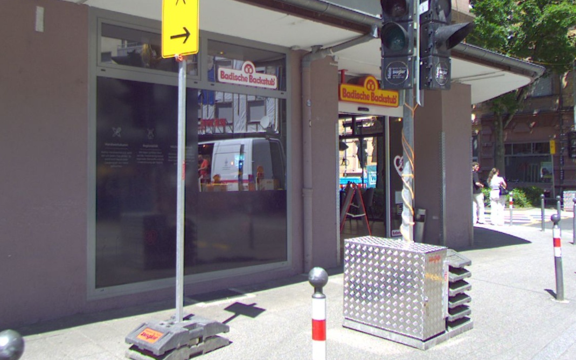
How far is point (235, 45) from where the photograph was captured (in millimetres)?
7087

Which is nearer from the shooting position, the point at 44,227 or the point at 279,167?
the point at 44,227

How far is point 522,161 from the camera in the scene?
31.6 m

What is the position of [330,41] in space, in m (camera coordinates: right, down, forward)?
(0.50, -1.63, 6.61)

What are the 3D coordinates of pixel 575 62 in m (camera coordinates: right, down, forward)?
(12.17, -4.88, 24.43)

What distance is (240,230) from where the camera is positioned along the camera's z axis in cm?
651

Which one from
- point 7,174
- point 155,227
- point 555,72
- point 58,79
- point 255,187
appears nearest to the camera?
point 7,174

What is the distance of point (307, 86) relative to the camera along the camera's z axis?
736cm

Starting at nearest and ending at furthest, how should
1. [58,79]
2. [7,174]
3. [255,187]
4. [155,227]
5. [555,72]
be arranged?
[7,174]
[58,79]
[155,227]
[255,187]
[555,72]

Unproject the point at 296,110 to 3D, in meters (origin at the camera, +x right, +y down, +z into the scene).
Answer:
(0.10, -0.88, 7.13)

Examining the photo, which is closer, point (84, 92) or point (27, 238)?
point (27, 238)

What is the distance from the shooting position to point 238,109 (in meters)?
7.38

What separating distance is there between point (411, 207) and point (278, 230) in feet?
12.3

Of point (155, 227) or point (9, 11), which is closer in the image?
point (9, 11)

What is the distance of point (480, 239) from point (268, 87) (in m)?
6.82

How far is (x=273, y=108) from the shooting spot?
6912 mm

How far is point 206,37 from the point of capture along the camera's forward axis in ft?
21.6

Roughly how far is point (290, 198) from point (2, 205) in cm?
361

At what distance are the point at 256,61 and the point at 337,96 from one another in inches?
70.6

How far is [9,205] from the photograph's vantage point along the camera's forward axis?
4.59 metres

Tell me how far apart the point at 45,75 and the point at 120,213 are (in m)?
1.52

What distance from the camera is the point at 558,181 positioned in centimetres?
3022

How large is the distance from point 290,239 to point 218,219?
1.21m
